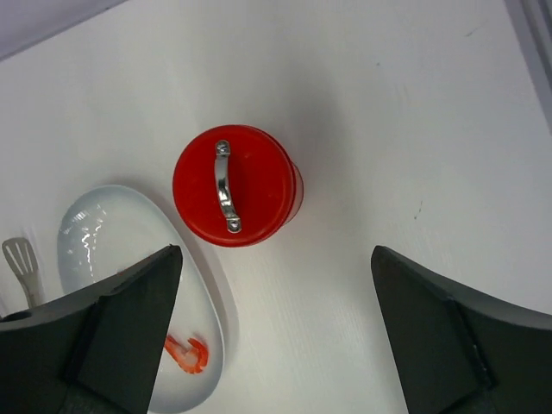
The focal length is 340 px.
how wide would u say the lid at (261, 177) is 10.7 centimetres
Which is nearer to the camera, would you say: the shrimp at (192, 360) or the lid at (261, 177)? the lid
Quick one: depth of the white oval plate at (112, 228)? 46.6 centimetres
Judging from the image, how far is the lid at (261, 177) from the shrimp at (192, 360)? 29.9 centimetres
